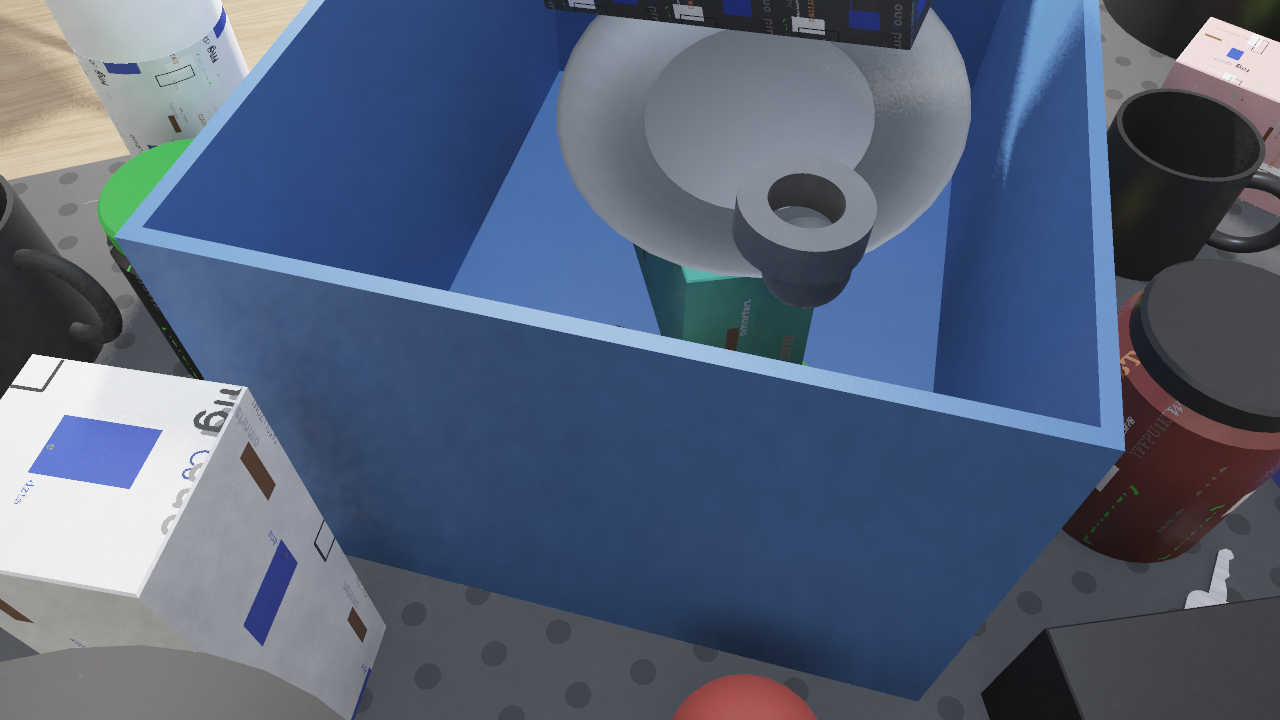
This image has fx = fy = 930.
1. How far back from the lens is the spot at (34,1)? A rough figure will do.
2.04 meters
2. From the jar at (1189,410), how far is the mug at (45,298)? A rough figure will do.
0.55 meters
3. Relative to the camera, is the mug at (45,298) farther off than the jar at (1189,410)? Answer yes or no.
yes
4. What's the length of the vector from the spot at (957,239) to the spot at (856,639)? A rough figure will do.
0.27 meters
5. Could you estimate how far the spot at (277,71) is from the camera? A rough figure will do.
0.34 meters
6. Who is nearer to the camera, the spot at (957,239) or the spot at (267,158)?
the spot at (267,158)
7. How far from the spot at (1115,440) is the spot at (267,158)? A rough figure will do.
0.30 meters
